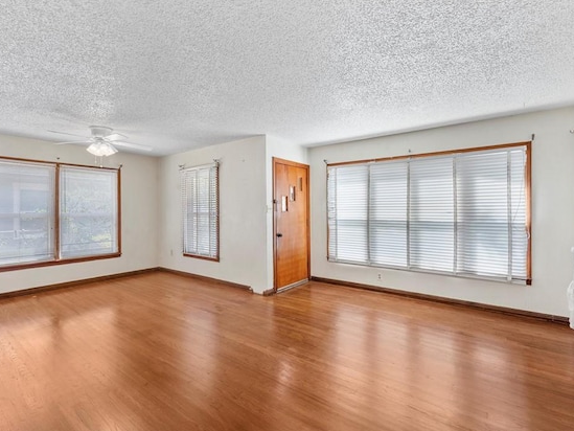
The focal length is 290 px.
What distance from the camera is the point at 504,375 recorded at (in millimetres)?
2385

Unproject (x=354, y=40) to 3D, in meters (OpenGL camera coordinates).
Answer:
(0.47, 1.22, -2.03)

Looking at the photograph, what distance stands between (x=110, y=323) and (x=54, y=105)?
102 inches

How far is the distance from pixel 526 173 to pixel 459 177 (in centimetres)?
70

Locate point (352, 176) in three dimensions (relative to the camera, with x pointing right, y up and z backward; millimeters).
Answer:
(1133, 681, -5041)

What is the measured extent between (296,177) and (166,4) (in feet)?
12.3

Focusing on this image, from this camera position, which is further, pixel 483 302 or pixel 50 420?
pixel 483 302

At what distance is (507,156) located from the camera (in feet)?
12.3

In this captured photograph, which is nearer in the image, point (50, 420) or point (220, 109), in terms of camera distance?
point (50, 420)

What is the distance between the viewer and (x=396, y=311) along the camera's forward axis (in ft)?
12.7

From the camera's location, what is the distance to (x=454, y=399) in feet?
6.79

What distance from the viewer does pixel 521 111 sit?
359 centimetres

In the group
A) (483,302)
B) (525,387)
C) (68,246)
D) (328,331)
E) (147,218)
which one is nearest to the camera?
(525,387)

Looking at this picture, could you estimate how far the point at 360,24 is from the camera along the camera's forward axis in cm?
187

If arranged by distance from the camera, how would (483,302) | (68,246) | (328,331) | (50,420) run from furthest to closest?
(68,246)
(483,302)
(328,331)
(50,420)

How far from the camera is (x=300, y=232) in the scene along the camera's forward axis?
5.33 m

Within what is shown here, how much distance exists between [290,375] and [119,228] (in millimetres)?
4974

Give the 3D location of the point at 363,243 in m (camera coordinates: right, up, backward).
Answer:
(1.29, -0.48, -4.95)

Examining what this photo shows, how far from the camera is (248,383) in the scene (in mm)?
2216

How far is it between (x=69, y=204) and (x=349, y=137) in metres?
5.10

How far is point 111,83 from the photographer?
8.58ft

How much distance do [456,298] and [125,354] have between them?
417 cm

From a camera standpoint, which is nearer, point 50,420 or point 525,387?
point 50,420
